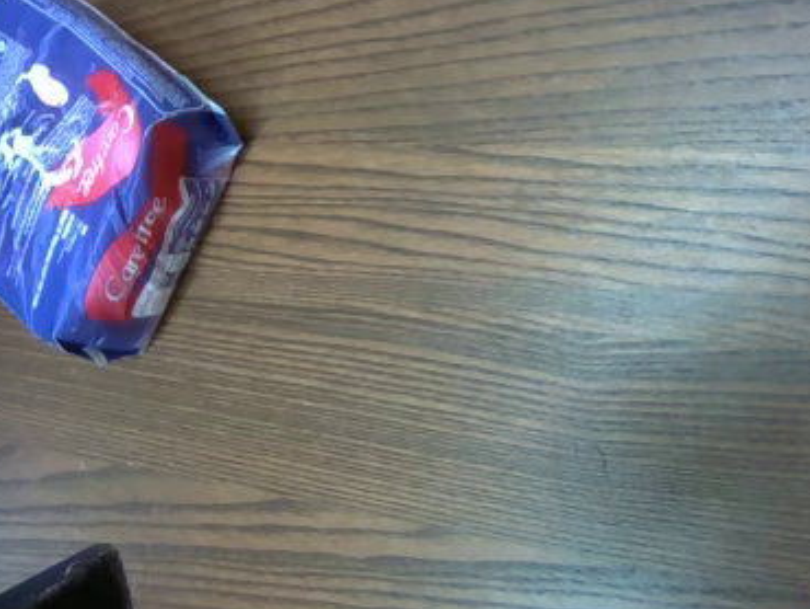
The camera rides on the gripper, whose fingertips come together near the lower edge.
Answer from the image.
How much more forward travel do the fingers need to be level with the purple packet? Use cm. Roughly 21.8 cm ahead of the tips.
Shift needed to aim at the purple packet, excluding any forward motion? Use cm. That's 15.6 cm to the left and 1.7 cm up.
